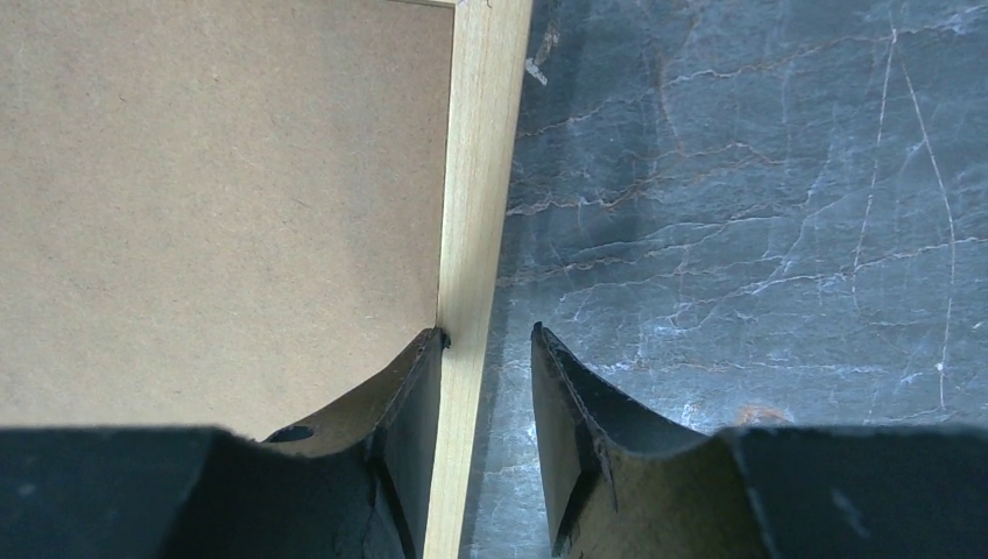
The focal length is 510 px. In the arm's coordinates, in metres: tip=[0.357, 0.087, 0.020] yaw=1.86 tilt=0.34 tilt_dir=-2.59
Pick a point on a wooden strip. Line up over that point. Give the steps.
Wooden strip: pixel (506, 40)
Going straight down, the gripper lands at: (487, 328)
Error right in the image: about 0.005 m
Error up in the image: about 0.079 m
Image right, in the arm's axes = (cos(yaw), sin(yaw)) = (cos(1.86), sin(1.86)) = (-0.285, 0.958)
Image up, in the arm's axes = (-sin(yaw), cos(yaw)) = (-0.958, -0.285)
Move = error right * image right + error up * image up = 0.005 * (-0.285, 0.958) + 0.079 * (-0.958, -0.285) = (-0.077, -0.018) m
Target = tip + move = (0.357, 0.087) + (-0.077, -0.018) = (0.280, 0.069) m
Length of the move = sqrt((-0.077)^2 + (-0.018)^2) = 0.079 m
Lined up to begin with (within 0.02 m)? 0.079 >= 0.02, so no
